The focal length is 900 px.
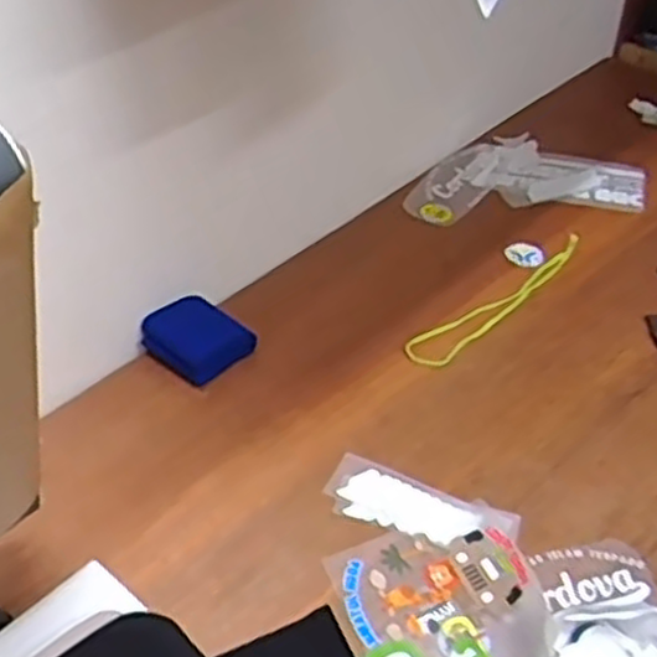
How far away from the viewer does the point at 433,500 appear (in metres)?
1.001

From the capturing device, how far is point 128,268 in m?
1.093

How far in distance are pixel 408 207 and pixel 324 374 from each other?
40.0cm

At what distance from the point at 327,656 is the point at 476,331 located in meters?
0.523

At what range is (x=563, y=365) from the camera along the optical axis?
3.895 feet

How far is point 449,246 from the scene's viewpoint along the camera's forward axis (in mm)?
1374

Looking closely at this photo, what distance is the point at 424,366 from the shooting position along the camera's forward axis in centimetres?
116.6

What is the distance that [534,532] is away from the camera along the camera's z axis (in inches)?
40.17

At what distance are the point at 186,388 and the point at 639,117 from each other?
1.038 metres

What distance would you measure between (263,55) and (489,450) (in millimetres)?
658

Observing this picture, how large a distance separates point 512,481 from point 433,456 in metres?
0.097

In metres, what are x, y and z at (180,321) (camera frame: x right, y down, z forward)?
(-0.191, -0.009, 1.153)

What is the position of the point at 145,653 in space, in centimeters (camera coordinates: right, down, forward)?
(-14.9, 26.5, 72.3)

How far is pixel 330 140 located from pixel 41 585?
786 millimetres

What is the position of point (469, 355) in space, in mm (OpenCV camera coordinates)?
(186, 35, 1189)

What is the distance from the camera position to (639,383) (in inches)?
45.99

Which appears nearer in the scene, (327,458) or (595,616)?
(595,616)

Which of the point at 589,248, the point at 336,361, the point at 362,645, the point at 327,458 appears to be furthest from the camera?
the point at 589,248

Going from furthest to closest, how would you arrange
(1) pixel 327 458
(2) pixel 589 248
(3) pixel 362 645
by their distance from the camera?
(2) pixel 589 248 → (1) pixel 327 458 → (3) pixel 362 645

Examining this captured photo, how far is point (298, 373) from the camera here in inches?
45.14

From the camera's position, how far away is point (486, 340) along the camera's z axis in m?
1.208

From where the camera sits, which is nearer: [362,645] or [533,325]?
[362,645]

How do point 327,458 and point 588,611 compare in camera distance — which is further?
point 327,458
